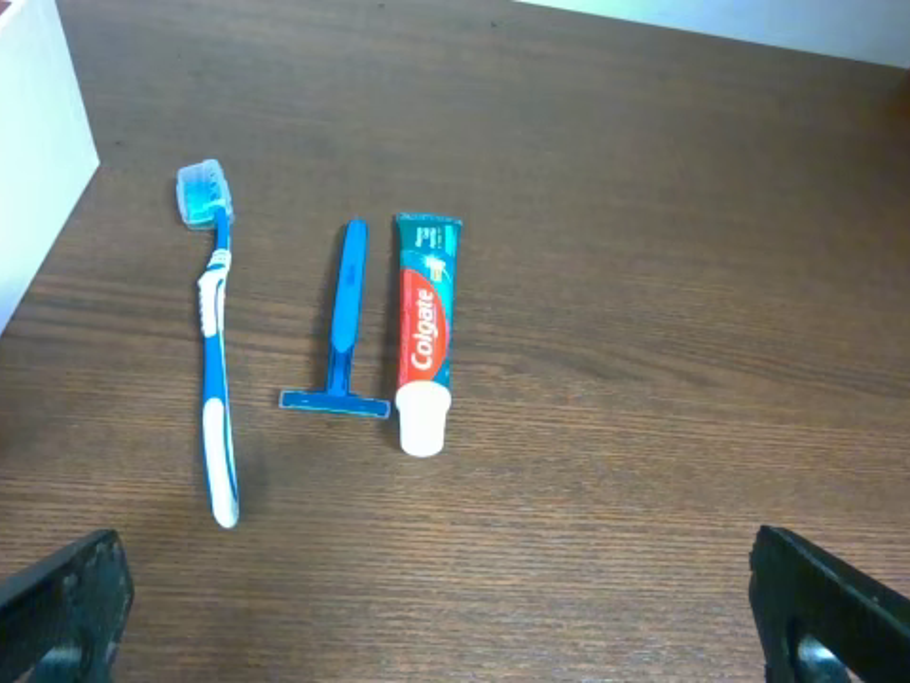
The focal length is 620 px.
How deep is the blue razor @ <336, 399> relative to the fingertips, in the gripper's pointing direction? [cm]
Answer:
14.6 centimetres
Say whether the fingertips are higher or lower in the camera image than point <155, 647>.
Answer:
higher
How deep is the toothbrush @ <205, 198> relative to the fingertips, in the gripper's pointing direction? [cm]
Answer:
23.3 centimetres
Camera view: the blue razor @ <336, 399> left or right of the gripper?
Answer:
left
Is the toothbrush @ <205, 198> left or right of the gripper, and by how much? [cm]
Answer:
11.0 centimetres left
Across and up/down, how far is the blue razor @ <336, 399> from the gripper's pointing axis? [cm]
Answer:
3.7 centimetres left and 5.6 centimetres down
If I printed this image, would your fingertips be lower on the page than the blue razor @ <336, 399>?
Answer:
yes
